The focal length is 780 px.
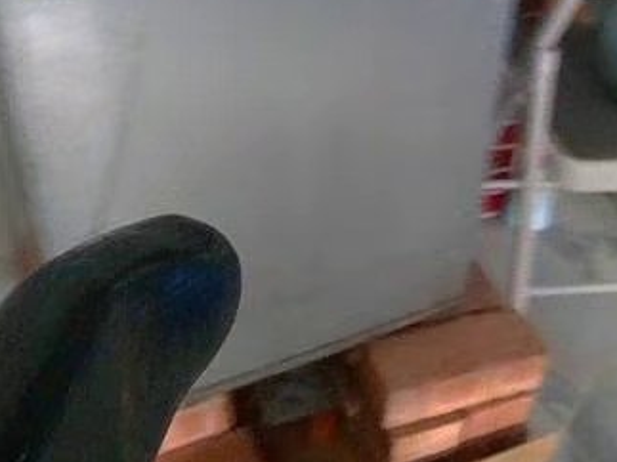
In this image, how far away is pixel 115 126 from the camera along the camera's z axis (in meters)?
0.590

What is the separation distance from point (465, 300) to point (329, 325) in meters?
0.182

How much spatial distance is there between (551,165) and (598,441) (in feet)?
1.251

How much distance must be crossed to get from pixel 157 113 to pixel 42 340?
54.4 cm

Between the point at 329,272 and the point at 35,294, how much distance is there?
2.395 feet

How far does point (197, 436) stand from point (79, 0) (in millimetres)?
528

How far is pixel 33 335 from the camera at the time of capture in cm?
7.0

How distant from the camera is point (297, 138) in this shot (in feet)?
2.185

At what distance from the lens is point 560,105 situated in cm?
91.8

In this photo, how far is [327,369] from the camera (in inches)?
38.85

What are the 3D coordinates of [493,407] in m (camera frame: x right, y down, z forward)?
(0.222, 0.211, 0.912)

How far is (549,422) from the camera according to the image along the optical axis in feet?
3.293

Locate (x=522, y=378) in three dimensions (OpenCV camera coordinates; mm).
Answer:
(254, 176, 901)

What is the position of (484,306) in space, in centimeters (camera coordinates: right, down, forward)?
(21.2, 9.1, 92.0)

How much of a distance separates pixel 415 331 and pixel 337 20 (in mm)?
406

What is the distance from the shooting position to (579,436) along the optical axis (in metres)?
0.989

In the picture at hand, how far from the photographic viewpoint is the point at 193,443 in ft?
2.910

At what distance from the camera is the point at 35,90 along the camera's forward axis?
55.2 cm
